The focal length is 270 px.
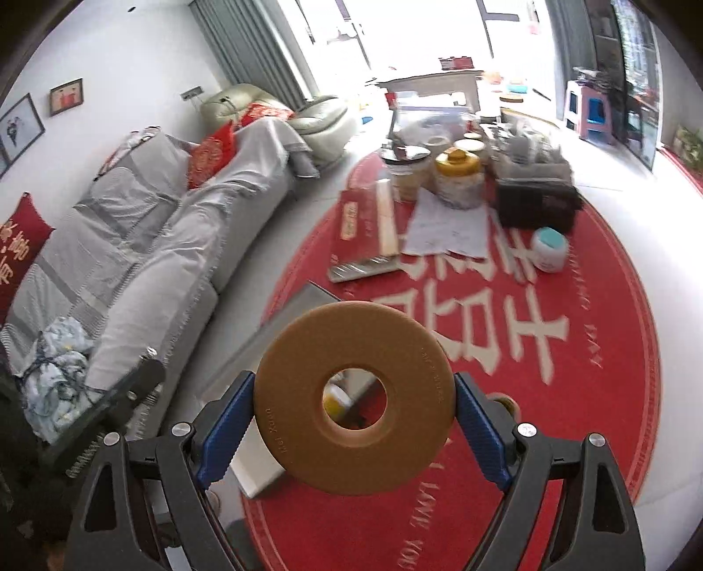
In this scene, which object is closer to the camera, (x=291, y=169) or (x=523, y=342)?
(x=523, y=342)

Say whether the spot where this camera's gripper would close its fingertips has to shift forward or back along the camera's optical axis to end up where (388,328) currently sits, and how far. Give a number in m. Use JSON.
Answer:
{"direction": "back", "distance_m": 0.026}

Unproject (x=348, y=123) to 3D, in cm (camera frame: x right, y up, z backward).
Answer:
(-4.9, 136.3, -177.1)

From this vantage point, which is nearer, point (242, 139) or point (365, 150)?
point (242, 139)

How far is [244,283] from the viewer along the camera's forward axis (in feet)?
4.338

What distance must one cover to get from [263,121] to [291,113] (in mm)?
801

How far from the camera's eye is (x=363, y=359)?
10.1 centimetres

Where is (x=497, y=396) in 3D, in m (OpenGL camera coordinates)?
(0.155, -0.104, -0.251)

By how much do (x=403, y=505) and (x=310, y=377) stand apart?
0.822ft

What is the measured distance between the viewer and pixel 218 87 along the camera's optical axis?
169.1cm

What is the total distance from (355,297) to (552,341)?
309 millimetres

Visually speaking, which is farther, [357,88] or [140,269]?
[357,88]

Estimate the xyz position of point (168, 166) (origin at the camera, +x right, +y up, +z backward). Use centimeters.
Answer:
(-115.3, 83.1, -123.3)

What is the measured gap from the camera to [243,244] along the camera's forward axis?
1.213 m

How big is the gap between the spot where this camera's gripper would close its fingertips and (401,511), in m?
0.228

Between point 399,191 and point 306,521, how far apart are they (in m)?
0.620

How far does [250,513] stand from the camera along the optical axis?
0.875ft

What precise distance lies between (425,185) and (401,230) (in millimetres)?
119

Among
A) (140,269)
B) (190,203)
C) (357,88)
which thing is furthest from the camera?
(357,88)

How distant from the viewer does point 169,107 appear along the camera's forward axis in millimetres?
1324

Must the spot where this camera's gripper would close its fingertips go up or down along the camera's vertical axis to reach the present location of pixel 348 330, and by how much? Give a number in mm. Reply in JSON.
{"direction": "up", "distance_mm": 25}

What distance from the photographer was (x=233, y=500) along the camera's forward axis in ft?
2.185

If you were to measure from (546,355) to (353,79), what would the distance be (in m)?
3.444

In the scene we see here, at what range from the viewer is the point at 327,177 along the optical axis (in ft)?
5.878

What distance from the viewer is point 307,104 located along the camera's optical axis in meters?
1.845

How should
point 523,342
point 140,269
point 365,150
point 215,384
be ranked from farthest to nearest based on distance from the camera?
point 365,150, point 140,269, point 215,384, point 523,342

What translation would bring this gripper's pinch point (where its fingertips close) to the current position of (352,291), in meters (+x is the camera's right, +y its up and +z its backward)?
(-0.005, 0.051, -0.321)
